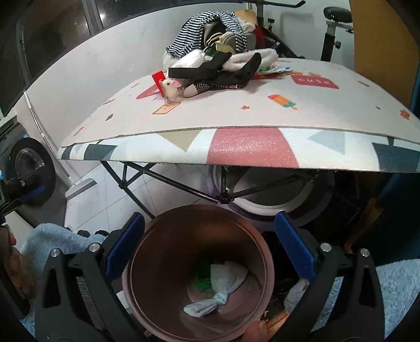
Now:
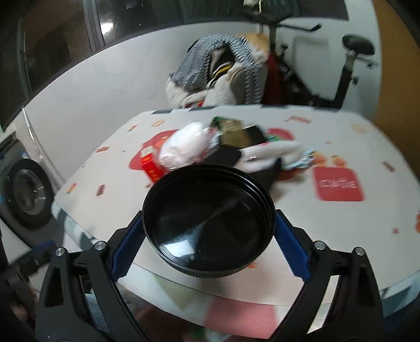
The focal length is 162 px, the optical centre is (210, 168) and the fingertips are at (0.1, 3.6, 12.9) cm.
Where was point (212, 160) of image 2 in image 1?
[208, 64]
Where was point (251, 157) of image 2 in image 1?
[237, 60]
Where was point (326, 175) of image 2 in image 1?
[303, 77]
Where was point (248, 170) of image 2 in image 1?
[236, 67]
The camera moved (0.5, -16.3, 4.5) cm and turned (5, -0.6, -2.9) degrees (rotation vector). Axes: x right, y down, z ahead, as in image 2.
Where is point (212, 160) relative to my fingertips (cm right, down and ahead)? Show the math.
Match in image 1: (208, 64)
Lens distortion: too large to triangulate
Depth by eye: about 23.6 cm
Right of the camera = (x - centre x) * depth / focal length = (212 - 210) * 23.6 / 162 = 0.3 cm
Down from the camera = (y - centre y) * depth / focal length = (160 - 168) * 23.6 / 162 = -1.2 cm
Offset = (right, down, depth) - fingertips = (0.3, -1.2, 23.6) - (0.1, 3.6, 12.9) = (0.2, -4.8, 10.7) cm
Between the fingers? no
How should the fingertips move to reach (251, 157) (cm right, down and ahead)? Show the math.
Match in image 1: (237, 60)
Lens distortion: too large to triangulate
Depth by eye: about 21.7 cm
Right of the camera: about 5.6 cm
Down from the camera: about -1.6 cm
Offset = (right, down, depth) - fingertips = (5.6, -1.6, 21.7) - (0.1, 3.6, 12.9) = (5.5, -5.2, 8.8) cm
Between the fingers? no
